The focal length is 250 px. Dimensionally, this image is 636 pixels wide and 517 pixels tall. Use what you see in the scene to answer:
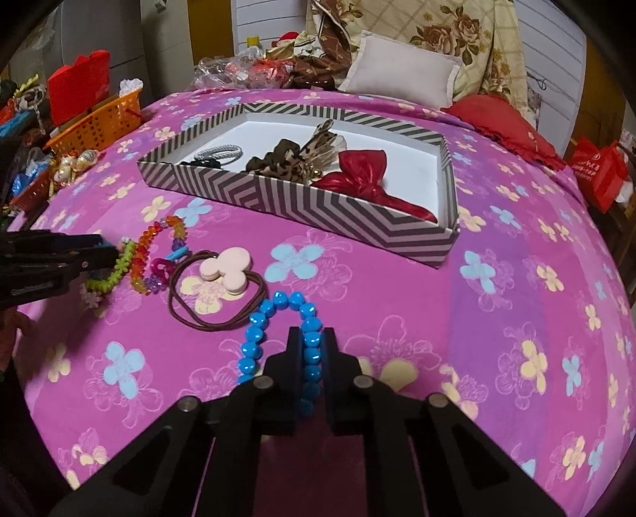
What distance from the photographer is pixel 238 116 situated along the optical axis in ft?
1.110

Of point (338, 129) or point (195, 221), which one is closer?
point (195, 221)

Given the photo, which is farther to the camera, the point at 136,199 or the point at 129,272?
the point at 136,199

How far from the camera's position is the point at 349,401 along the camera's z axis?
2.69 inches

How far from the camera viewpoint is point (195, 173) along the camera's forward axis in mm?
188

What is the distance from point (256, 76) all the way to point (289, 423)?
1038mm

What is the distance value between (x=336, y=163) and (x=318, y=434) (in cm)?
24.9

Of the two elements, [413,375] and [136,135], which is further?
[136,135]

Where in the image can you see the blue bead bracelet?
(275,318)

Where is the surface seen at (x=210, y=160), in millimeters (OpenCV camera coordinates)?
(-107, -124, 236)

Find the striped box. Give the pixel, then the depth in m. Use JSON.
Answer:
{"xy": [318, 203], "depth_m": 0.161}

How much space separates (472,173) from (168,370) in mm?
396

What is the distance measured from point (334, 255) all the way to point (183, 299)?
108mm

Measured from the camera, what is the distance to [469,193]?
0.228 m

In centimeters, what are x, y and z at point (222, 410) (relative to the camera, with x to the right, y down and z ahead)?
(-2.7, 4.4, 6.5)

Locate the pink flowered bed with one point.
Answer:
(516,297)

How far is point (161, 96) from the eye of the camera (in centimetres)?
119.7

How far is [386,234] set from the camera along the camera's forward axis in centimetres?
15.7

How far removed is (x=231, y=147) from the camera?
0.906 ft

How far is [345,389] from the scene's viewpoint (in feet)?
0.240
